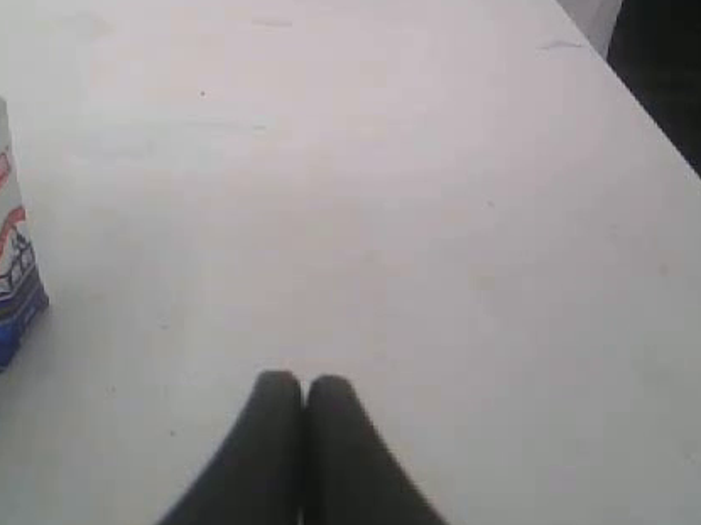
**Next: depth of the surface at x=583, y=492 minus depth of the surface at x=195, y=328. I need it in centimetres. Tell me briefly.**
-5.3cm.

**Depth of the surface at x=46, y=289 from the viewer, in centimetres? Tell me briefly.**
About 37.4cm.

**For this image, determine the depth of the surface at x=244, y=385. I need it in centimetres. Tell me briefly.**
Looks like 33.6cm.

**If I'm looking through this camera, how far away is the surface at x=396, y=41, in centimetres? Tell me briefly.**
Looks like 60.0cm.

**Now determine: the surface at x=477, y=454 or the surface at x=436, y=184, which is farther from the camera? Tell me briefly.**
Farther: the surface at x=436, y=184

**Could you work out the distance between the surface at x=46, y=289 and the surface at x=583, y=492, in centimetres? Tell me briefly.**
Somewhere around 24.0cm.

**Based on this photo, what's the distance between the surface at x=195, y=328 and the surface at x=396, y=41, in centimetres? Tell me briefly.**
32.2cm

